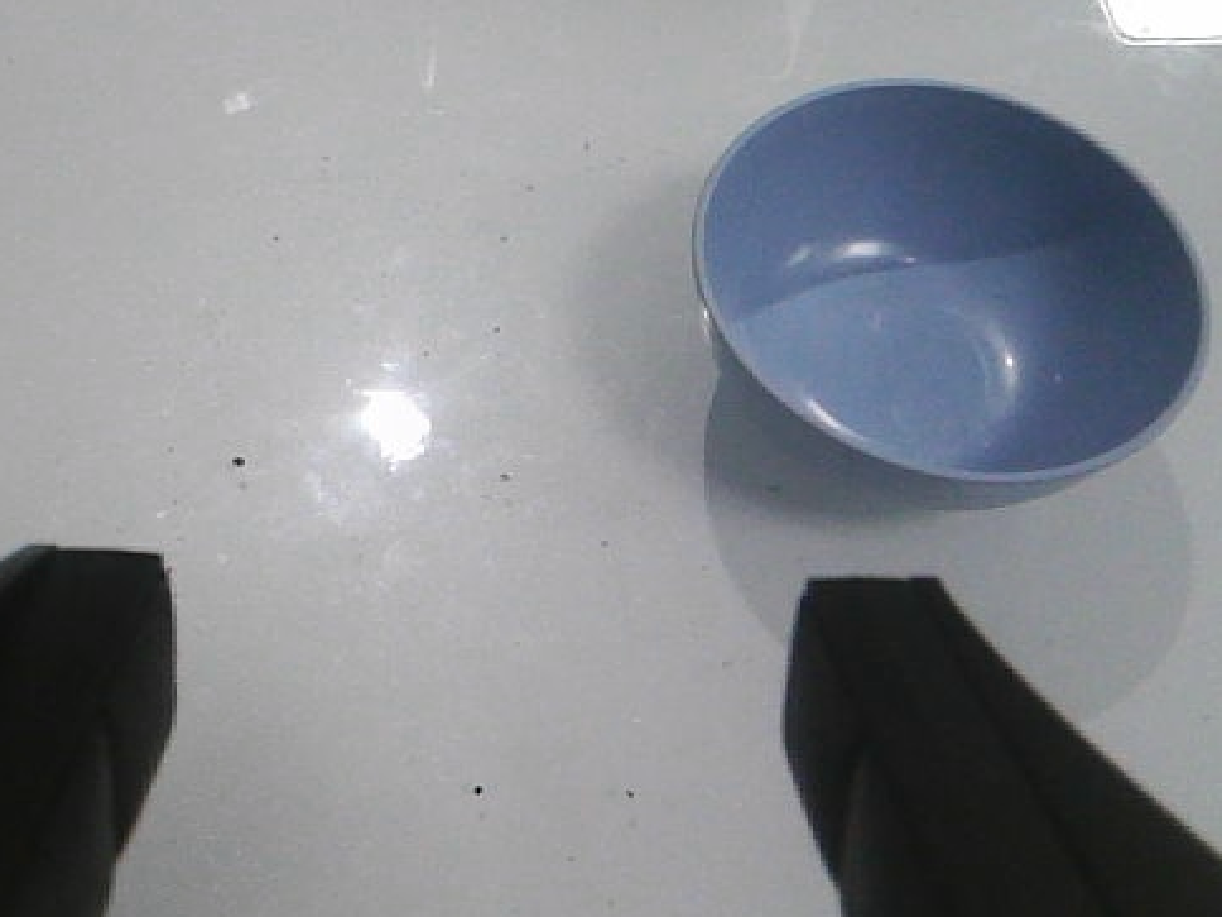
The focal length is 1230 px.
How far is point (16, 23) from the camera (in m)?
0.464
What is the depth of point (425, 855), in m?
0.305
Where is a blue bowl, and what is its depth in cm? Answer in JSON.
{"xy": [935, 269], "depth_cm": 39.5}
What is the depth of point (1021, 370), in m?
0.375
